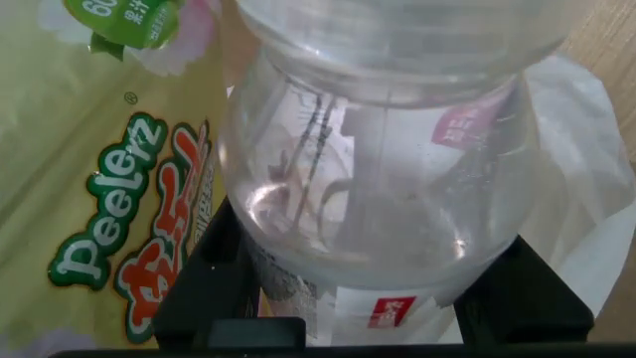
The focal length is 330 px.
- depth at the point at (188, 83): 4.5 inches
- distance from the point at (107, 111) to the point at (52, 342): 2.3 inches
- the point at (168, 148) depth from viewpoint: 4.1 inches
